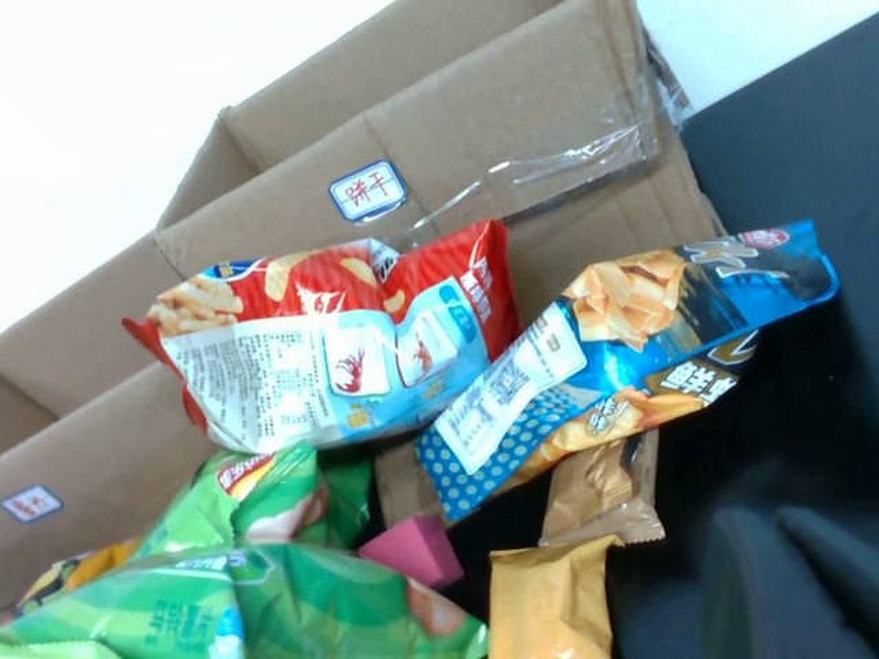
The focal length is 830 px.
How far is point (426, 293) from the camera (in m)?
0.40
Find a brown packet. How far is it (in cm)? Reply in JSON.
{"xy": [602, 488], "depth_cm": 38.2}
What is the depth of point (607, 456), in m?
0.39
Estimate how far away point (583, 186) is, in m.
0.42
